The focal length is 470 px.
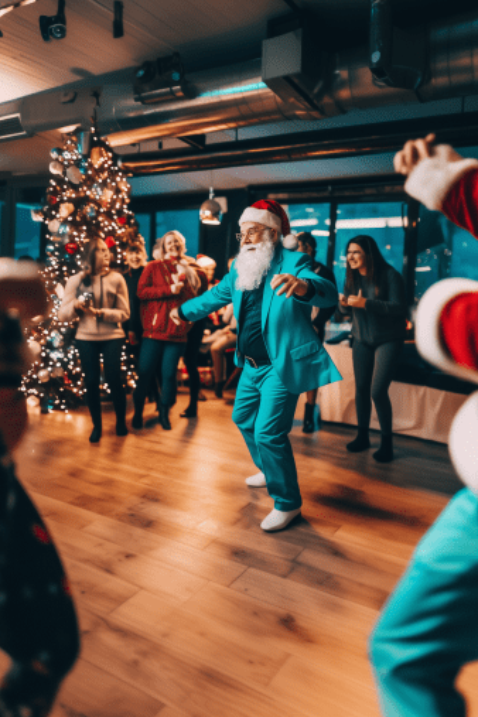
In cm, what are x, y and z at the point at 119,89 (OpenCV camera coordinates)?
(-102, -229, 393)

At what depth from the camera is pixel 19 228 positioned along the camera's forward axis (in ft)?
29.9

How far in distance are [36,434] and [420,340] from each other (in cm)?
350

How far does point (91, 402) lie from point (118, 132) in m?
2.39

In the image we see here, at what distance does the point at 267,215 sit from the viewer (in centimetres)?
243

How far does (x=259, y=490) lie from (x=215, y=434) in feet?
3.52

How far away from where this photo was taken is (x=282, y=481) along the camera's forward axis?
2297 mm

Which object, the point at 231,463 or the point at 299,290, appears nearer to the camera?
the point at 299,290

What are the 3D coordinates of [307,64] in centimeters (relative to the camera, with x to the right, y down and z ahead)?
(44, -188, 293)

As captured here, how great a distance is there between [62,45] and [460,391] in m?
4.73

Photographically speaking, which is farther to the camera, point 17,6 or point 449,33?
point 17,6

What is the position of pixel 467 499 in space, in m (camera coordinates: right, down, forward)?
(0.38, 0.23, 0.79)

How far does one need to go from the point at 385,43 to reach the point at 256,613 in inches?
114

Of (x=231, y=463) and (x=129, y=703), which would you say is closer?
(x=129, y=703)

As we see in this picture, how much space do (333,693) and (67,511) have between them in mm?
1558

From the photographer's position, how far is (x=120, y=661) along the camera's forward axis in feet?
4.92

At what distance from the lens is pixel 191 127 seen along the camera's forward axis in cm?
375

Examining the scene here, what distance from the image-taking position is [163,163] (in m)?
5.40

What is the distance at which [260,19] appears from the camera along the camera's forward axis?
10.6 ft

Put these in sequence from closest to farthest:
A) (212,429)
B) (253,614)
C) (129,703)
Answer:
(129,703) < (253,614) < (212,429)

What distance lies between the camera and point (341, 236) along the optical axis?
642cm

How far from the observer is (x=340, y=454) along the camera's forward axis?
3518mm

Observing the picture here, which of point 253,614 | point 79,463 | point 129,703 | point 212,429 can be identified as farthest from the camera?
point 212,429
